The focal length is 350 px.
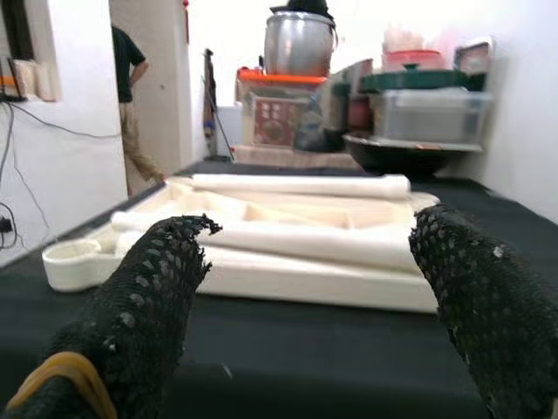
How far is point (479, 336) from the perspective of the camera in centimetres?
7.1

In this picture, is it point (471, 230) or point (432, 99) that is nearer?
point (471, 230)

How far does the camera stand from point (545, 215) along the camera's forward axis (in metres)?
0.672

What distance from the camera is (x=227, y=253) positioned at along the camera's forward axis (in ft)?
1.172

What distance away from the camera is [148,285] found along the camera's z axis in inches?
2.69

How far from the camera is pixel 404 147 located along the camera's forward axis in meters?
0.882

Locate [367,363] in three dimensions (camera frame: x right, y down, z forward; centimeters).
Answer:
(6.8, 12.0, 26.8)

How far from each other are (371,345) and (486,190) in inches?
27.23

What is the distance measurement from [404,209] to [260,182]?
0.245m

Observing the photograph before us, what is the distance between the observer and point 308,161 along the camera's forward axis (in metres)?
1.233

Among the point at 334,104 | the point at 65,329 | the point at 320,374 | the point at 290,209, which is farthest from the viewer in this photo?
the point at 334,104

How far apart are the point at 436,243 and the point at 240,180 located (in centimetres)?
53.3

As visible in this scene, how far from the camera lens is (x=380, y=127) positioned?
99.3 centimetres

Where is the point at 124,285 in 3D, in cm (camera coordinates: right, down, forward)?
(-2.9, 1.5, 6.6)

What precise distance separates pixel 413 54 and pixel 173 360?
1.241m

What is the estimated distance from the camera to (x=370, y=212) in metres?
0.588

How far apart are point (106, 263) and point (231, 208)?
10.25 inches

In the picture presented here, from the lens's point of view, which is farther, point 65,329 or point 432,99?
point 432,99

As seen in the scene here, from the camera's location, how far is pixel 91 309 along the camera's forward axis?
62mm

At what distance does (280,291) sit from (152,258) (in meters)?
0.271

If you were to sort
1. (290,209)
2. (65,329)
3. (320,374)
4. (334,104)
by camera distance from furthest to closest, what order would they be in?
(334,104), (290,209), (320,374), (65,329)

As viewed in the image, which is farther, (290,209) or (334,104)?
(334,104)

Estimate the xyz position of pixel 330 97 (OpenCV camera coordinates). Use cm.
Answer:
(18.2, -37.1, 120.9)
